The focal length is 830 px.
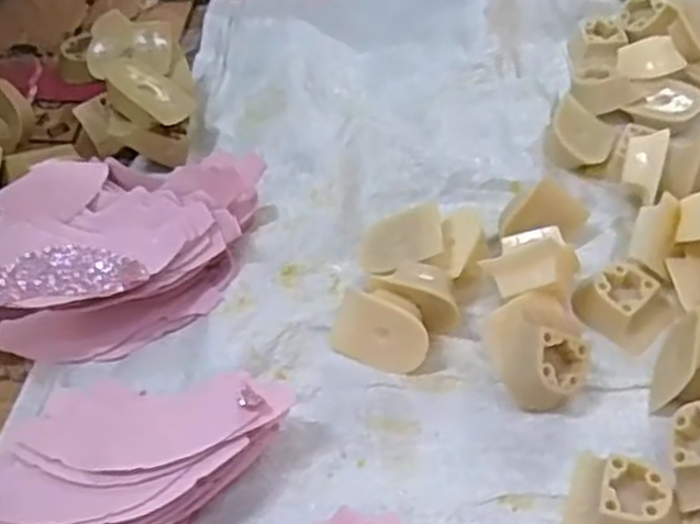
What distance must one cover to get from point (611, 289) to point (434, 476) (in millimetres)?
142

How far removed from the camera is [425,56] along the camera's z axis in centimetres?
59.3

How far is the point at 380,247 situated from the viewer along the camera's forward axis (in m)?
0.45

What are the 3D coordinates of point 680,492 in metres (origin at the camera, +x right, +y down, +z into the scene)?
(0.150, 0.105, 0.380)

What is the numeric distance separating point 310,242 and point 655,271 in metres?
0.19

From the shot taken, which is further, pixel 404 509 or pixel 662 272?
pixel 662 272

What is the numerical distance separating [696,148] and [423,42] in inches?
8.75

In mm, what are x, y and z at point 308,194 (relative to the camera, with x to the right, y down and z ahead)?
(-25, -41, 500)

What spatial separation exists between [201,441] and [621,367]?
21.8 centimetres

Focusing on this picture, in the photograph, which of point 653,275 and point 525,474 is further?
point 653,275

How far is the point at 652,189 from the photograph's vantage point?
0.46 metres

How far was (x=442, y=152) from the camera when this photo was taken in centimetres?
52.1

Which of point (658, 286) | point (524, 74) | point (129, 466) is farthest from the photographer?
point (524, 74)

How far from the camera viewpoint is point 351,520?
0.37 meters

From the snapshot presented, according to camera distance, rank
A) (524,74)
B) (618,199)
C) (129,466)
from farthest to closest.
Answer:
(524,74) → (618,199) → (129,466)

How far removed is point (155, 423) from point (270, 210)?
16.0 centimetres

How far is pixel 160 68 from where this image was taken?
0.54 meters

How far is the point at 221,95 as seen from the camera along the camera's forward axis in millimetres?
574

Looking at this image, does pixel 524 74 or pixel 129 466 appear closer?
pixel 129 466

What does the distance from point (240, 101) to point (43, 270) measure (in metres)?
0.19

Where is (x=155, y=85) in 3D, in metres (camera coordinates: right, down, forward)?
(-0.123, -0.112, 0.520)

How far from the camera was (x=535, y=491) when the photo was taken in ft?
1.28

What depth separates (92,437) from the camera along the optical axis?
37.6 centimetres
